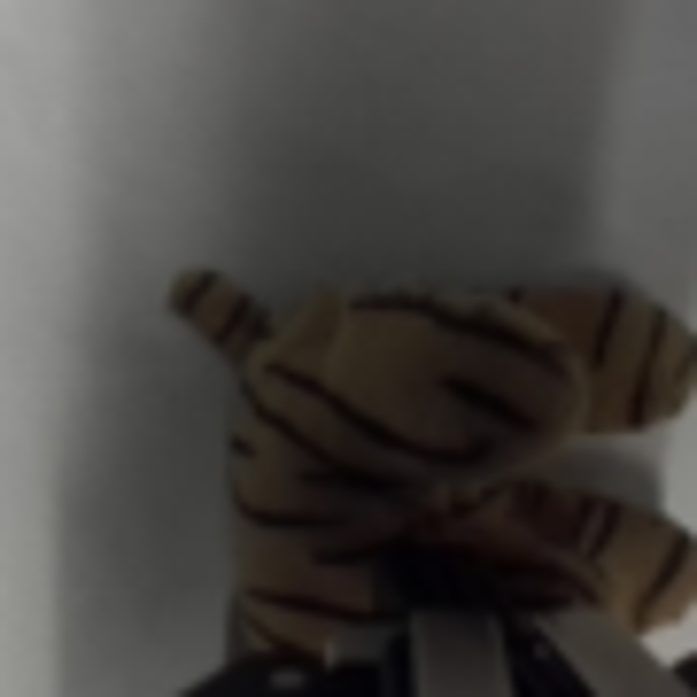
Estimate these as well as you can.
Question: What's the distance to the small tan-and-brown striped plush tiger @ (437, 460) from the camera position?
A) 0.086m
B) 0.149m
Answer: B

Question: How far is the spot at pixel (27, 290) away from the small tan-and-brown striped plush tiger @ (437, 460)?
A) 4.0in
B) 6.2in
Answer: A

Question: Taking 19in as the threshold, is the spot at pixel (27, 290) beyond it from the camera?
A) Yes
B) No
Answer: B

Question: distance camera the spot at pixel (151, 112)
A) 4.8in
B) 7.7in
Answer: B

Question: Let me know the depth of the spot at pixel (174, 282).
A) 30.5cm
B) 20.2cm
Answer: B

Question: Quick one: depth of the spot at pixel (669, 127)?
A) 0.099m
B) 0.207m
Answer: B

